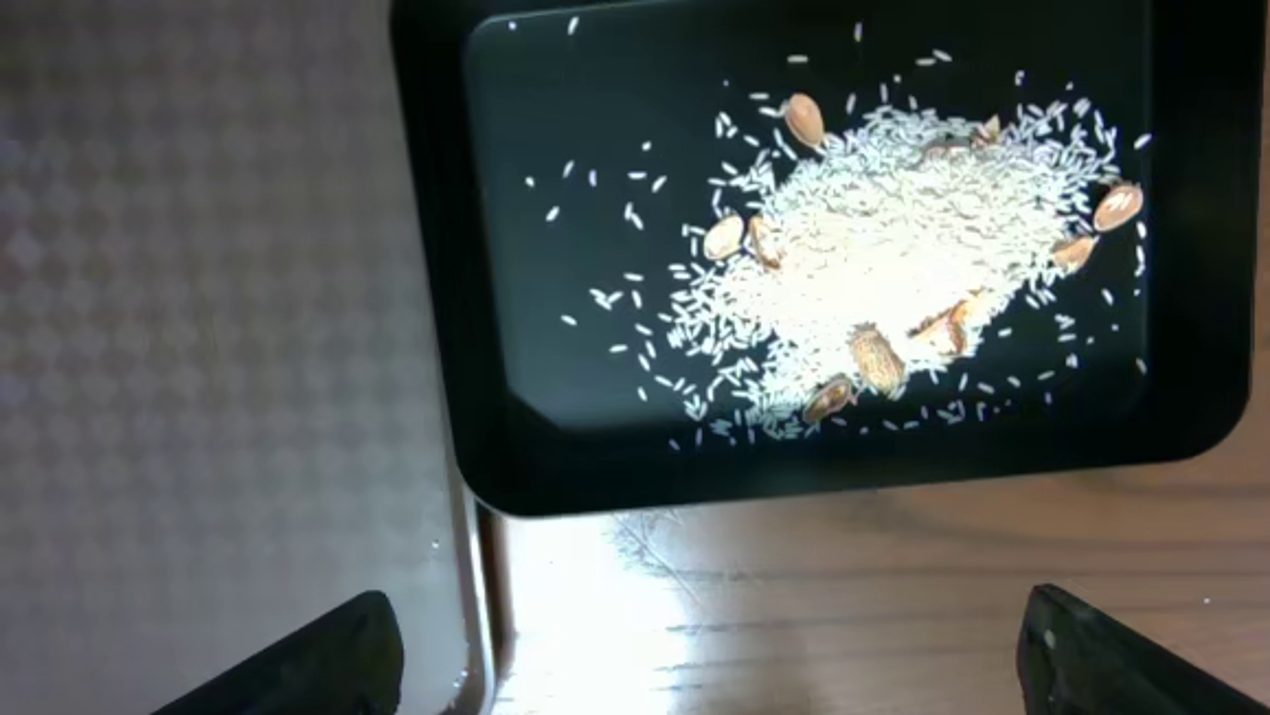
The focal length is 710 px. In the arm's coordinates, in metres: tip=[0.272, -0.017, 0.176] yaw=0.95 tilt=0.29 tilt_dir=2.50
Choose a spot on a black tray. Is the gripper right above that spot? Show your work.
Black tray: at (534, 97)
Where the gripper would land: (695, 416)
Gap right in the image ≈ -0.060 m
Gap up in the image ≈ 0.120 m
Image right, in the arm's axes = (cos(yaw), sin(yaw)) = (cos(0.95), sin(0.95)) = (0.582, 0.813)
Image up, in the arm's axes = (-sin(yaw), cos(yaw)) = (-0.813, 0.582)
Move = gap right × image right + gap up × image up = -0.060 × (0.582, 0.813) + 0.120 × (-0.813, 0.582) = (-0.132, 0.021) m
New position = tip + move = (0.272, -0.017) + (-0.132, 0.021) = (0.140, 0.004) m
Length of the move = √((-0.132)² + 0.021²) = 0.134 m
Lined up (within 0.02 m)? 0.134 ≥ 0.02, so no
